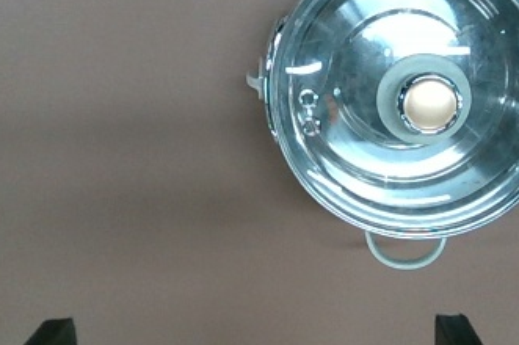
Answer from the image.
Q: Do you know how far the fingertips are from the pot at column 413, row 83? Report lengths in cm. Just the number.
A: 30.0
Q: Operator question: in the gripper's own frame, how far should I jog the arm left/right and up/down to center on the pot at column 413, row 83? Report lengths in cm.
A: 9.7 right, then 4.3 up
